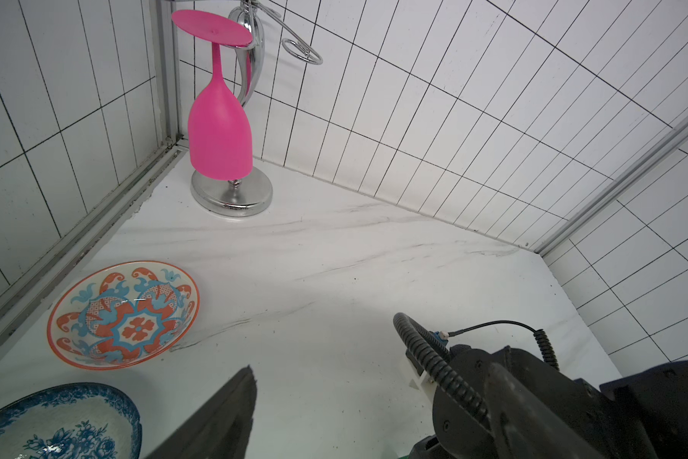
Suppose I mirror this picture across its horizontal axis. Would the orange-patterned bowl at (127, 311) then appear on the right or left?
left
After mirroring the image left-to-right, is the orange-patterned bowl at (127, 311) on the right or left side?
right
